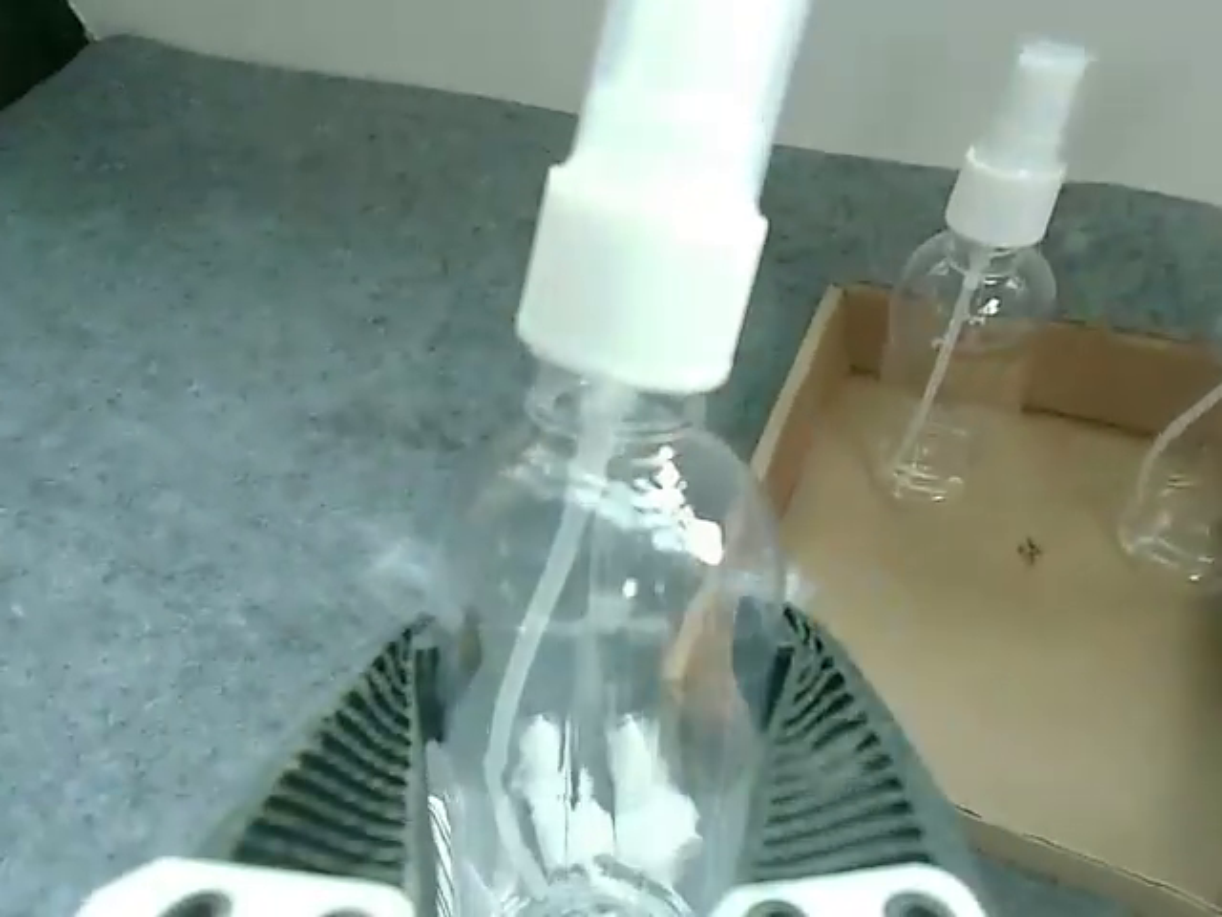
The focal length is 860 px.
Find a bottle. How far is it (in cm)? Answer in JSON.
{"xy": [974, 295], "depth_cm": 22.0}
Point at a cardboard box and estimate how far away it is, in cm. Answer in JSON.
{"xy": [1054, 679], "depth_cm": 24.8}
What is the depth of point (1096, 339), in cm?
26.9
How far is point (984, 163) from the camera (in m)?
0.192
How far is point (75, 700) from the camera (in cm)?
29.8
